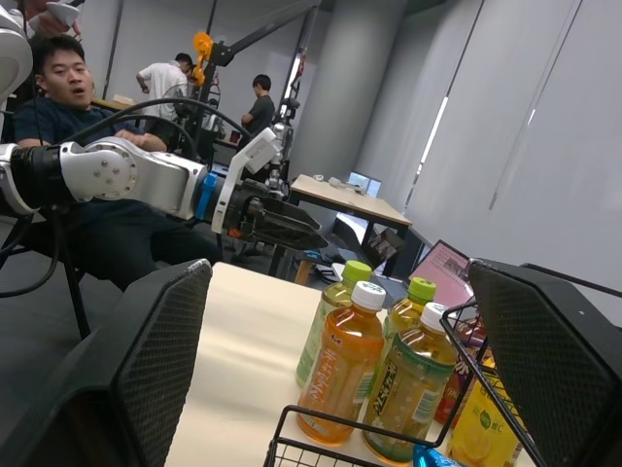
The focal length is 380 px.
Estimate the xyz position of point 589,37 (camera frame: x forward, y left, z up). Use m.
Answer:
(1.116, -0.823, 0.598)

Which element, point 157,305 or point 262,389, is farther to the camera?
point 262,389

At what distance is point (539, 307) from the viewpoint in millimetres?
73

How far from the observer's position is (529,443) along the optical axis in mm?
140

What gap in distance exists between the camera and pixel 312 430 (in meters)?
0.371

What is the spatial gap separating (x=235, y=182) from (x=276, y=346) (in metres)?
0.247

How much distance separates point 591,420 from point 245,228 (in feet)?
1.114

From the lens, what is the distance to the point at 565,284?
0.077m

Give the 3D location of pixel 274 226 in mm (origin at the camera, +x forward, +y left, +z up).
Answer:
(377, 38, 11)

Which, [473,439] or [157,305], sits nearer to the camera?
[157,305]

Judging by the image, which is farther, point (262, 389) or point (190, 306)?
point (262, 389)

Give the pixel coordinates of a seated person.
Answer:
(126, 242)

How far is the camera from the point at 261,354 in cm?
48.5

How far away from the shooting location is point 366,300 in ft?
1.156

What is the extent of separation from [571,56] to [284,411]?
1403 millimetres

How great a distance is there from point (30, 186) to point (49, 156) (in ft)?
0.106

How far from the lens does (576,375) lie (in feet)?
0.209

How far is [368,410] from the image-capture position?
38.9cm
